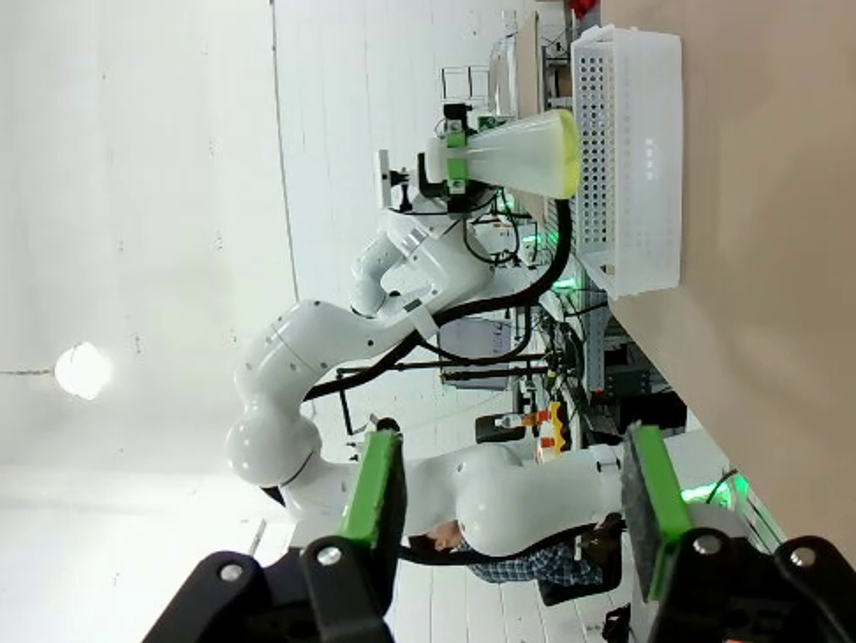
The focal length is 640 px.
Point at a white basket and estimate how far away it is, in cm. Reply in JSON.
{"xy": [624, 67], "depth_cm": 60.0}
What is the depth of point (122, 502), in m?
3.484
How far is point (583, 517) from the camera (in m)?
0.829
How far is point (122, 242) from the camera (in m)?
3.940
